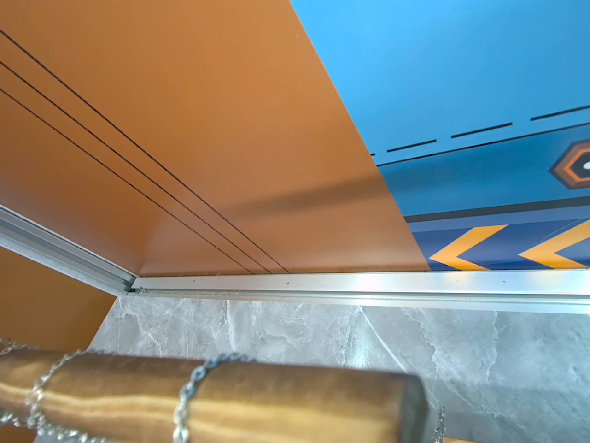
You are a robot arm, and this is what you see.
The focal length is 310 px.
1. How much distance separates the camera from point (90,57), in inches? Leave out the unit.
9.3
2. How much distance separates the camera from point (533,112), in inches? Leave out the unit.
6.1
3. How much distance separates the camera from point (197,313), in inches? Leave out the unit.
19.3
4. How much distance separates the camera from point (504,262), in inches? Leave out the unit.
10.8
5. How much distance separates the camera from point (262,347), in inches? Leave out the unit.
15.2
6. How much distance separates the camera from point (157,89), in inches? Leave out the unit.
9.5
